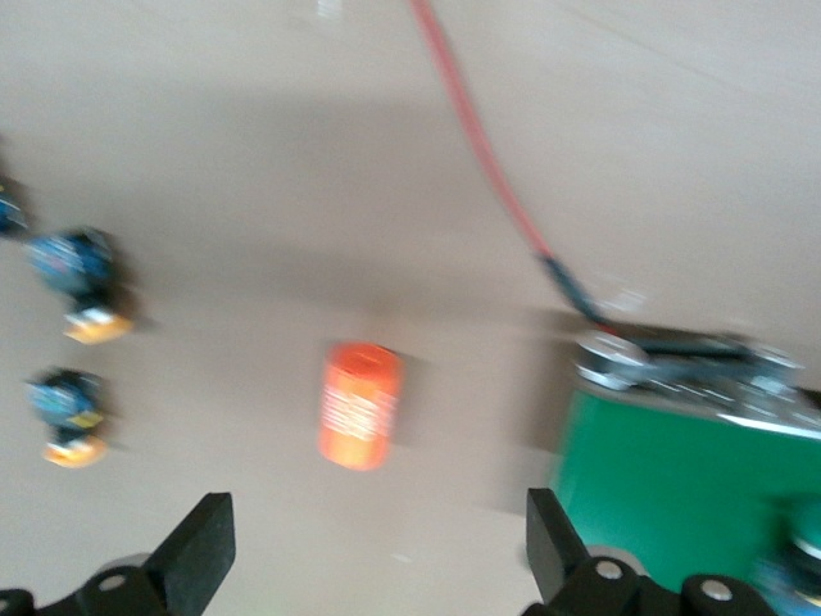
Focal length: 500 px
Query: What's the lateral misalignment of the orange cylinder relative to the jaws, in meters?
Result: Left 0.024 m.
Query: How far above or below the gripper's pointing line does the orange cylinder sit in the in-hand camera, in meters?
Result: Up 0.007 m.
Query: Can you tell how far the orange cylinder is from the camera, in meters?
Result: 0.337 m.
